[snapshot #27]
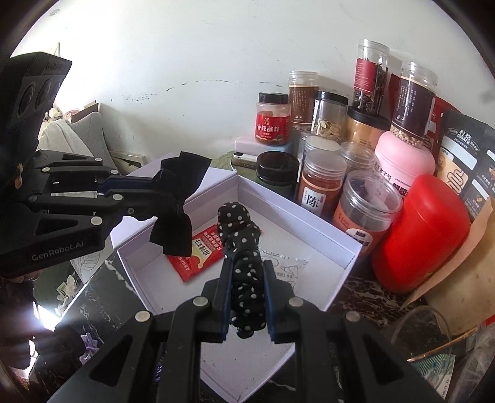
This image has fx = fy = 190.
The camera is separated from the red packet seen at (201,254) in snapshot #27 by 10.2 inches.
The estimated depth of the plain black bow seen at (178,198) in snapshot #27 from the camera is 6.0 inches.
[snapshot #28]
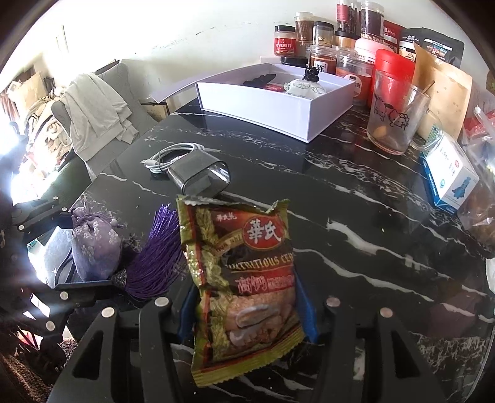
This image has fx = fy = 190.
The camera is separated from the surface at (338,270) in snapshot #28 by 5.1 inches.
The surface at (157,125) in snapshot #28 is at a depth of 12.3 inches.
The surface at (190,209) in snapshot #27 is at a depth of 10.9 inches.
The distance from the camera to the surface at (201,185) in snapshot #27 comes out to 11.8 inches.
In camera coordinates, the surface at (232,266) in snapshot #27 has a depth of 4.5 inches.
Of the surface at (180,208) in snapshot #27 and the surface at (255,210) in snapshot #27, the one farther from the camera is the surface at (255,210) in snapshot #27.
